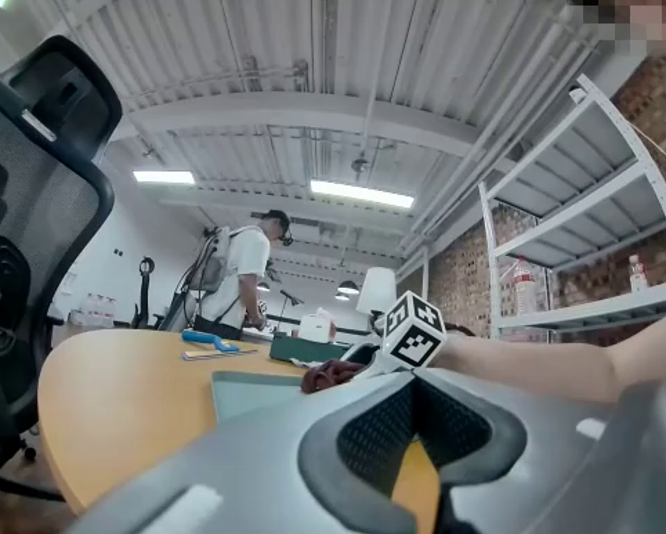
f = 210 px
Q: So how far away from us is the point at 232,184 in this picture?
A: The camera is separated from the point at 232,184 by 11.0ft.
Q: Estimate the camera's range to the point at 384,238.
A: The point at 384,238 lies at roughly 13.2ft from the camera.
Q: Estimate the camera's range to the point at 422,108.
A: The camera is separated from the point at 422,108 by 5.4ft.
